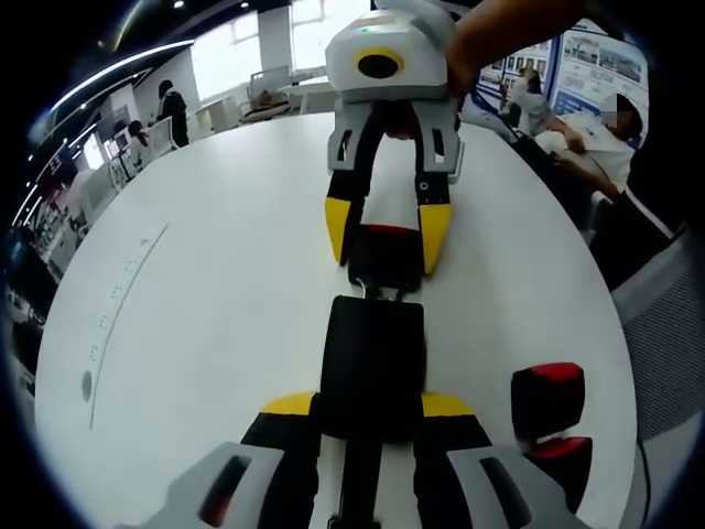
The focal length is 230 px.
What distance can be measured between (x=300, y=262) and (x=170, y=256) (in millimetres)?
172

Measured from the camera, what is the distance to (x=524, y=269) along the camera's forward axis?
17.6 cm

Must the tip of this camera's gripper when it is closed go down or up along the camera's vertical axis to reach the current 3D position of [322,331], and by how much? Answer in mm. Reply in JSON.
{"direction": "up", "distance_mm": 27}

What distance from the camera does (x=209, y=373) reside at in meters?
0.129

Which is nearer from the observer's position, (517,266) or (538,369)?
(538,369)

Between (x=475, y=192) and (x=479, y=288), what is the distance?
0.147 metres

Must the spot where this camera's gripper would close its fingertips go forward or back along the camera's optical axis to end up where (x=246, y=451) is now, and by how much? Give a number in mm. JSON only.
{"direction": "back", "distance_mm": 61}

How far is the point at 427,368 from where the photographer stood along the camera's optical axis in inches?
5.22

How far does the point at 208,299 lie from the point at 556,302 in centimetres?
30.2

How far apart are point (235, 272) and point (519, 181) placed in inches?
15.46

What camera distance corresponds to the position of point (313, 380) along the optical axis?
0.426 feet

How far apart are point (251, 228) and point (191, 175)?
293 millimetres

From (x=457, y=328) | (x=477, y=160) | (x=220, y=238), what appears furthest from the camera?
(x=477, y=160)

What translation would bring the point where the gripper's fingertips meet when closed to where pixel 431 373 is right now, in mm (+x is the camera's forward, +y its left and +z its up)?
(15, -38, 4)

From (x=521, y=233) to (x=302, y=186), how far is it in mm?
254

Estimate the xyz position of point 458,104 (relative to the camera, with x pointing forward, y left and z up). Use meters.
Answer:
(0.121, -0.069, 0.129)

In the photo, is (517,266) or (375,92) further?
(517,266)

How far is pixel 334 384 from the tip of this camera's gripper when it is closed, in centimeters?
2.9

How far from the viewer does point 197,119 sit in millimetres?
2276

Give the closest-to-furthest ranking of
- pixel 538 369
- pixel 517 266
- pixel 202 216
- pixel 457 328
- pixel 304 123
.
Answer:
1. pixel 538 369
2. pixel 457 328
3. pixel 517 266
4. pixel 202 216
5. pixel 304 123

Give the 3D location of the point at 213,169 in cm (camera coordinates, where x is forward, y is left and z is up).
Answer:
(32.4, 27.6, 20.9)

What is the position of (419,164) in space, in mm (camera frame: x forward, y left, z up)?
(139, -37, 80)

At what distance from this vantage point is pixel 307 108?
4.906ft

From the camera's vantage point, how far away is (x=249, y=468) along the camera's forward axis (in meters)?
0.047

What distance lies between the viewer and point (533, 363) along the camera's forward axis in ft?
0.418

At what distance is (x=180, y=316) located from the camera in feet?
0.504

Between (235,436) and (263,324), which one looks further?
(263,324)
